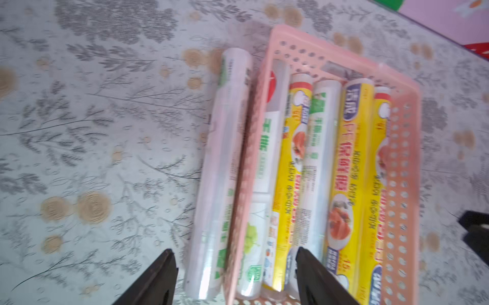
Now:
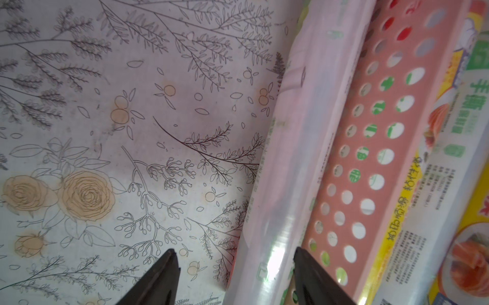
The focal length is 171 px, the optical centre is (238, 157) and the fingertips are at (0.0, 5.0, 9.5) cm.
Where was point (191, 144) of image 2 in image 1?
[160, 169]
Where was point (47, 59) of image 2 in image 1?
[78, 130]
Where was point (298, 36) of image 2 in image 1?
[212, 107]
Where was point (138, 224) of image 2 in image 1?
[126, 224]
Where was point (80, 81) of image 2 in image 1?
[95, 140]
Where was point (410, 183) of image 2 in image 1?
[291, 176]
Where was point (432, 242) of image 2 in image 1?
[314, 212]
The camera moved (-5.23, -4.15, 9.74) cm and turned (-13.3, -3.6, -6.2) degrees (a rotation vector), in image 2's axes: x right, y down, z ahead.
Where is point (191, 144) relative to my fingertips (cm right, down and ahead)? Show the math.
Match in image 1: (160, 169)
Lens distortion: small, but non-square pixels can throw off triangulation
Depth by eye ≈ 14.3 cm
Right of the camera = (x - centre x) * depth / focal length = (191 - 238) * 14.3 / 171 = -3.9 cm
Down from the camera = (y - centre y) * depth / focal length = (144 - 157) * 14.3 / 171 = -1.1 cm
Offset = (right, down, depth) - fingertips = (-3.9, -1.1, 14.3) - (0.0, 5.0, 9.5) = (-3.9, -6.1, 4.8) cm
Would the fingertips close on that exact spot? no
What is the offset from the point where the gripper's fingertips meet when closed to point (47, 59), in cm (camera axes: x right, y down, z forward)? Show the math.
Match in image 1: (78, 130)
Lens distortion: small
Without the rotation = (78, 130) rotated by (13.3, 3.6, 6.2) degrees = (92, 72)
Shift in x = 92 - 47 = 45 px
Pixels from centre = 92 - 238 = -146 px
Depth = (focal length * move right - pixels from centre * move ahead) / shift = (171 * (-5.23) - (-146) * 9.74) / 45 = (-894.33 - (-1422.04)) / 45 = 527.71 / 45 = 11.7 cm
Right of the camera ≈ -13.1 cm
Down from the camera ≈ -6.3 cm
Offset = (right, down, depth) - fingertips = (-13.1, -6.3, 11.7) - (0.0, 5.0, 9.5) = (-13.1, -11.3, 2.2) cm
Would the fingertips close on that exact spot? no
